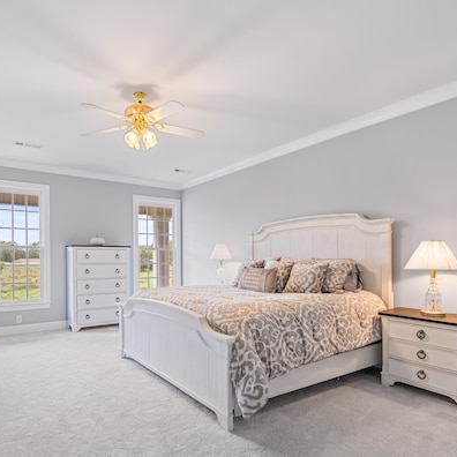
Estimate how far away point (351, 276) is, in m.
3.60
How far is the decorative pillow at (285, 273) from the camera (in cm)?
384.4
